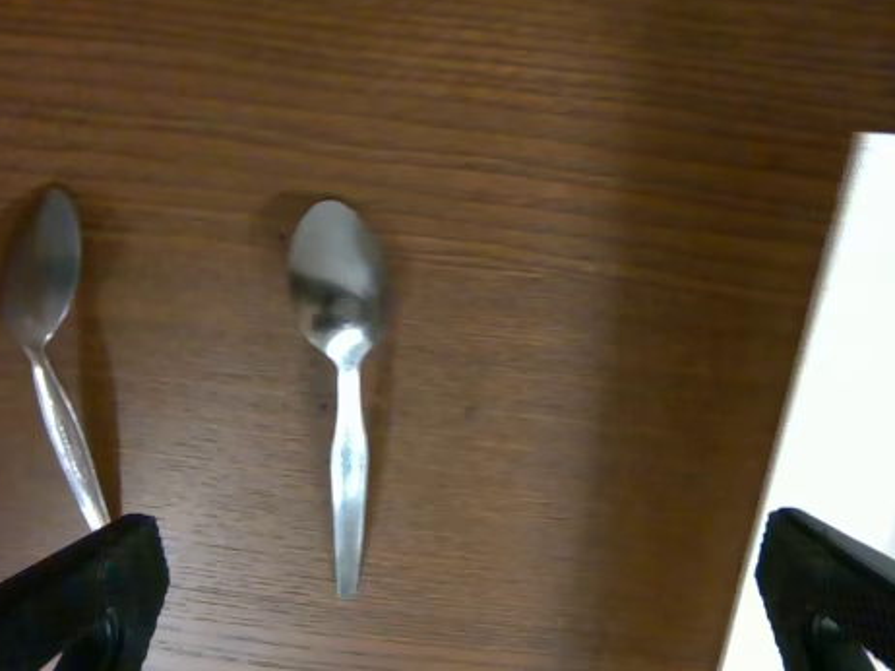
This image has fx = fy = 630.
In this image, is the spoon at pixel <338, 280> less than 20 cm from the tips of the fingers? yes
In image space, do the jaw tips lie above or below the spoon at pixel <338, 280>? below
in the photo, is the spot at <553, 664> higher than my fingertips no
